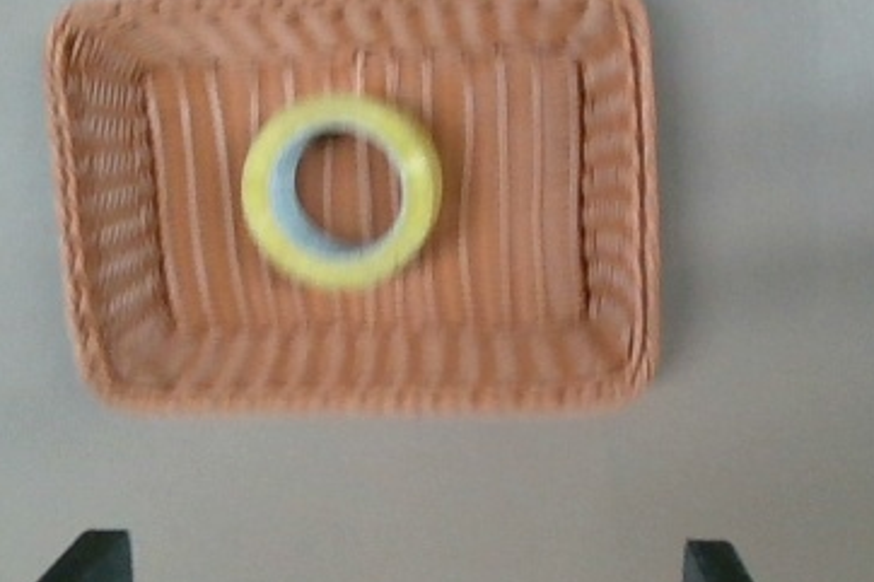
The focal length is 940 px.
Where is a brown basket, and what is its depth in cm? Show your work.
Location: (527, 300)
Edges: (62, 213), (655, 186)
Apparent span = √((655 − 62)² + (213 − 186)²) = 594 px
True span ≈ 34.4 cm
Distance = focal length × true span ÷ apparent span = 940 × 34.4 ÷ 594 = 54.4 cm
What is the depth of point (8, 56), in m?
0.598
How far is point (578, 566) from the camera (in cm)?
61.3
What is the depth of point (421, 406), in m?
0.547
